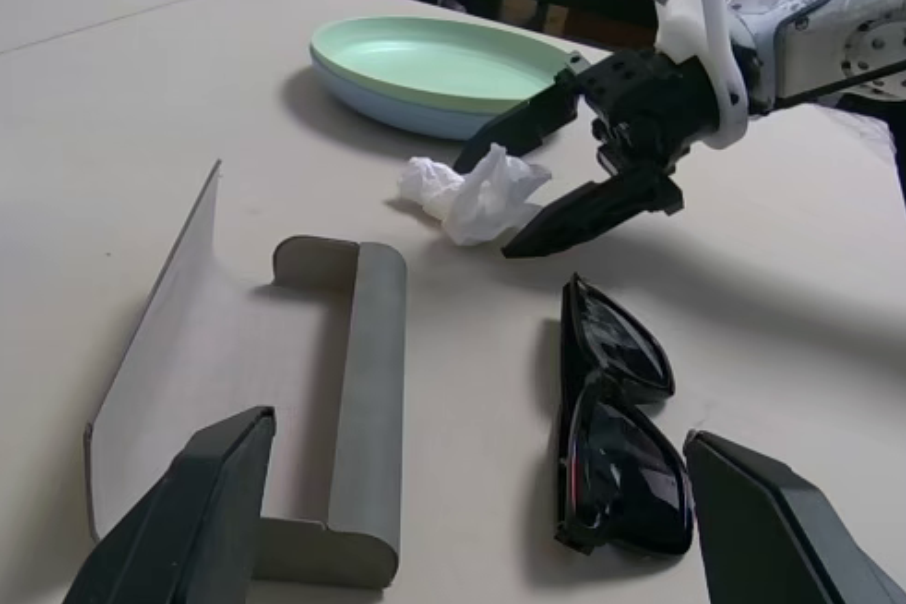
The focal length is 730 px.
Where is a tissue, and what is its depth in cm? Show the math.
Pixel: (476, 205)
Endpoints: (421, 205), (543, 184)
Size in pixels = √((543 − 421)² + (205 − 184)²) = 124 px
Actual size ≈ 6.4 cm
Distance = focal length × actual size / size in pixels = 730 × 6.4 / 124 = 37.7 cm
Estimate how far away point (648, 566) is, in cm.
24.1
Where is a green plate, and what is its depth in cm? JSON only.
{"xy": [447, 63], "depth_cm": 55.1}
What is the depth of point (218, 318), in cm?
29.9
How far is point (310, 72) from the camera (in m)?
0.519
